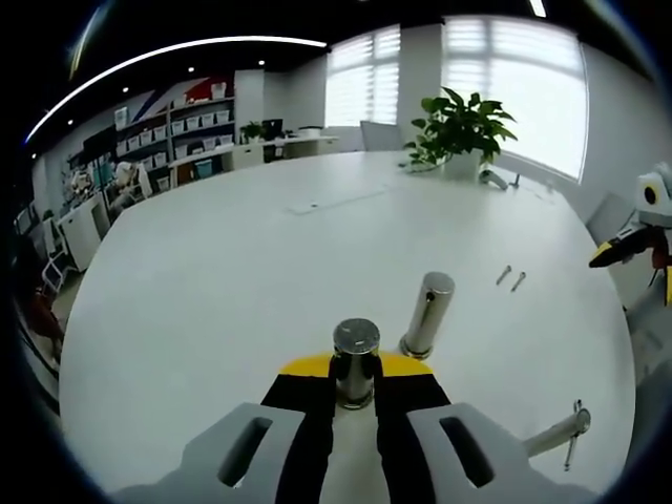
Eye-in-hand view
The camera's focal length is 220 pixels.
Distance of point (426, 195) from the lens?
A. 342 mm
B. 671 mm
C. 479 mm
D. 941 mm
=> C. 479 mm
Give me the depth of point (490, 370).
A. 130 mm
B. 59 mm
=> A. 130 mm
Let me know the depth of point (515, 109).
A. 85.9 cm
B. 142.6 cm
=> B. 142.6 cm
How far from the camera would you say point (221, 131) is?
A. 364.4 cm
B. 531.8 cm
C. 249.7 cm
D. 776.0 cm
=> A. 364.4 cm
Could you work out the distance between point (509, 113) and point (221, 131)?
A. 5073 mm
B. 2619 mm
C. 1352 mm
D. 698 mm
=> A. 5073 mm
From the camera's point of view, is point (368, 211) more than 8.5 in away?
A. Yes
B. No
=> A. Yes
